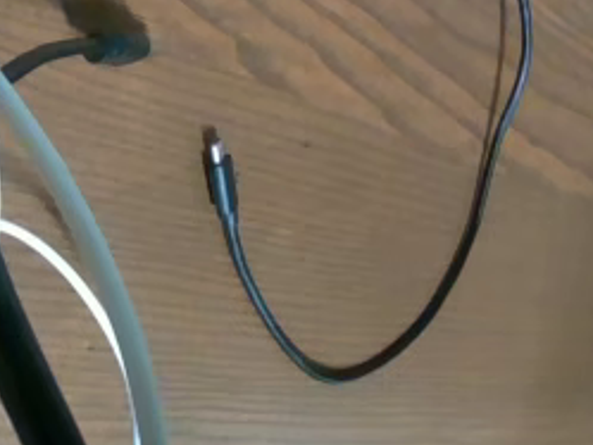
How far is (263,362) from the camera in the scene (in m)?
0.33

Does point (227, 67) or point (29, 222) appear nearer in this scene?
point (29, 222)

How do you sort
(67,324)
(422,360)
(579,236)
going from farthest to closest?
1. (579,236)
2. (422,360)
3. (67,324)

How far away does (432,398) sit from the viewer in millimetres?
435

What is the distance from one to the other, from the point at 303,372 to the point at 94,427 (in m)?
0.11

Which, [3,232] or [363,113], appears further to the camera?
[363,113]

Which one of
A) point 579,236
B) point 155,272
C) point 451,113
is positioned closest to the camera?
point 155,272

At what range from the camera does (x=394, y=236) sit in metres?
0.38

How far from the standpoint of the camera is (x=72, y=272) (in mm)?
246

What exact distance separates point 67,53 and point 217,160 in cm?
7.1

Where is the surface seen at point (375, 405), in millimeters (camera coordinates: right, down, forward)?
(38, 92, 395)

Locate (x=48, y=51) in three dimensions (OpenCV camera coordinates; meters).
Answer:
(-0.074, -0.052, 0.227)

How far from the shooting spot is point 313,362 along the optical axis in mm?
349

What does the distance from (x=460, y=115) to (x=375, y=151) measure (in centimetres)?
6.6

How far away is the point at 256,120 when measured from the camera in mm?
297

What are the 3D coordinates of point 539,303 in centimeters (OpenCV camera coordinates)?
(14.5, 5.1, 50.5)

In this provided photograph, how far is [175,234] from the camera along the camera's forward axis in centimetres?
27.8

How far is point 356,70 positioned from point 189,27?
3.58 inches

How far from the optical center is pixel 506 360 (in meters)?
0.49

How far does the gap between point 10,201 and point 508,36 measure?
282 mm

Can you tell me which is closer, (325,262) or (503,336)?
(325,262)

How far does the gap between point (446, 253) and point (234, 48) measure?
183 millimetres

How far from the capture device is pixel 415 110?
0.37 m
